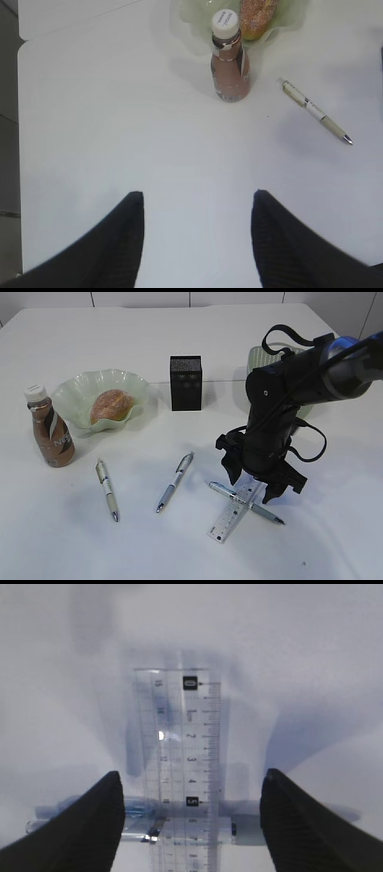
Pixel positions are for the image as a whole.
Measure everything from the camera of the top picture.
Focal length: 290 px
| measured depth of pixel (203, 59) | 0.534 metres |
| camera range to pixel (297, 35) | 0.513 metres |
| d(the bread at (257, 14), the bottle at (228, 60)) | 0.146 metres |
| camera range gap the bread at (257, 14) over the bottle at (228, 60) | 0.093 metres |
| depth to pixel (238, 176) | 0.446 metres |
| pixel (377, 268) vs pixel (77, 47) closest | Pixel (377, 268) |
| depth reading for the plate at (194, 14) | 0.527 metres |
